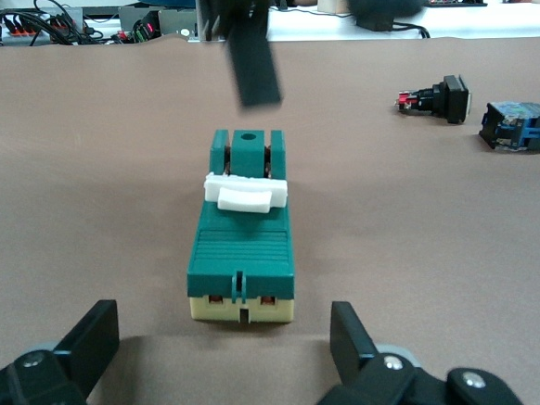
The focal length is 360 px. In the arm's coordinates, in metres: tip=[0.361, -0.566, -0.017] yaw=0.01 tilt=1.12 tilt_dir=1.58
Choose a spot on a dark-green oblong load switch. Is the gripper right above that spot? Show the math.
Dark-green oblong load switch: at (241, 243)
Where the gripper would land: (223, 322)
Error right in the picture ≈ 0.009 m
Error up in the picture ≈ 0.012 m
Picture right, in the arm's axes = (cos(yaw), sin(yaw)) = (cos(0.01), sin(0.01)) = (1.000, 0.010)
Picture up, in the arm's axes = (-sin(yaw), cos(yaw)) = (-0.010, 1.000)
Move = error right × picture right + error up × picture up = 0.009 × (1.000, 0.010) + 0.012 × (-0.010, 1.000) = (0.009, 0.012) m
Goal = tip + move = (0.361, -0.566) + (0.009, 0.012) = (0.370, -0.554) m
Length of the move = √(0.009² + 0.012²) = 0.015 m
Lined up (within 0.02 m)? 0.015 < 0.02, so yes
